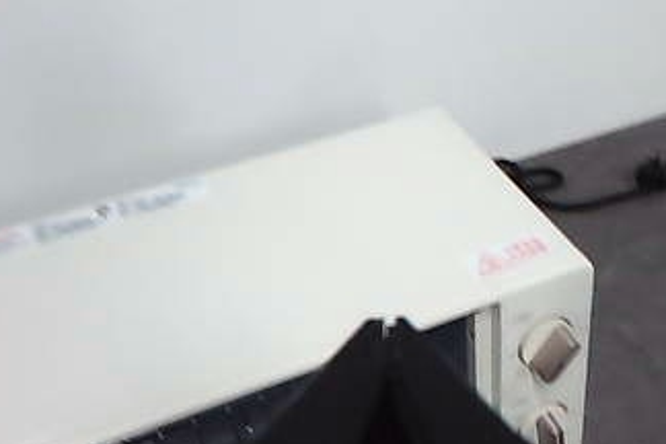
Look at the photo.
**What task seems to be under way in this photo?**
The gripper seems to be positioned at the front of the white appliance, perhaps to work its door, though the exact task isn't clear.

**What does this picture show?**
A dark two-fingered gripper is in front of a white toaster-oven-like appliance with knobs on its right side, set on a dark grey surface against a pale wall.

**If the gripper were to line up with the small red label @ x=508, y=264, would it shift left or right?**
right

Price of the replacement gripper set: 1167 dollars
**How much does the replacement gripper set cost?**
The replacement gripper set costs 1167 dollars.

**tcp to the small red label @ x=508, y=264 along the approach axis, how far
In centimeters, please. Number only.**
38.4

